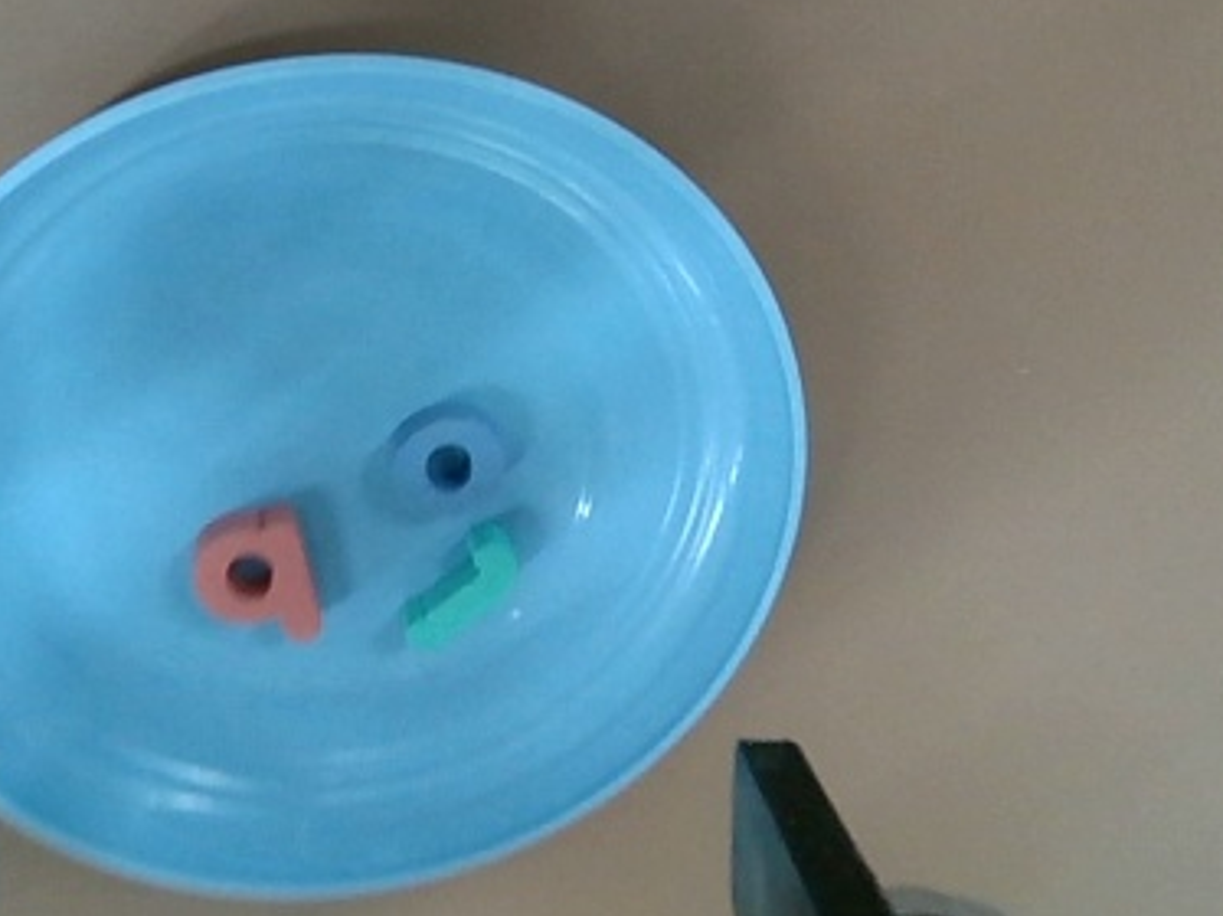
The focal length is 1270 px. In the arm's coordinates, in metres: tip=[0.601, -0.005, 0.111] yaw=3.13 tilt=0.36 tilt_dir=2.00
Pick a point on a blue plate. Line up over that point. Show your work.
Blue plate: at (394, 299)
Where the gripper would land: (310, 378)
Gap right in the picture ≈ 0.019 m
Gap up in the picture ≈ 0.016 m
Picture right, in the arm's axes = (cos(yaw), sin(yaw)) = (cos(3.13), sin(3.13)) = (-1.000, 0.012)
Picture up, in the arm's axes = (-sin(yaw), cos(yaw)) = (-0.012, -1.000)
Move = gap right · picture right + gap up · picture up = 0.019 · (-1.000, 0.012) + 0.016 · (-0.012, -1.000) = (-0.019, -0.016) m
New position = tip + move = (0.601, -0.005) + (-0.019, -0.016) = (0.582, -0.021) m
Distance to move = √((-0.019)² + (-0.016)²) = 0.025 m
Lined up before moving (within 0.02 m)? 0.025 ≥ 0.02, so no
